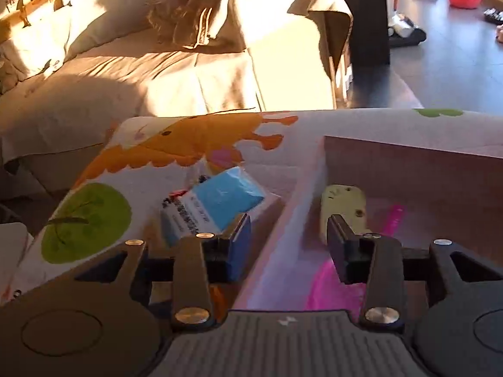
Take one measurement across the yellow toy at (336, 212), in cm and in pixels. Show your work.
Physical size ~ 4.1 cm
Opposite edges: (319, 215), (365, 208)
Size in pixels = sqrt((365 - 319)**2 + (215 - 208)**2) = 47 px
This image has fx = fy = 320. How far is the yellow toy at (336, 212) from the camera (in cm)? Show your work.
Distance from the camera = focal length * physical size / size in pixels = 320 * 4.1 / 47 = 27.9 cm
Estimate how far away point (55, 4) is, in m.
1.277
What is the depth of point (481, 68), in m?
1.438
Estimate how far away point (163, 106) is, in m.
0.914
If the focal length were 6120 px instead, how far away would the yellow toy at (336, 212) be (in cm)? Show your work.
Distance from the camera = focal length * physical size / size in pixels = 6120 * 4.1 / 47 = 533.9 cm
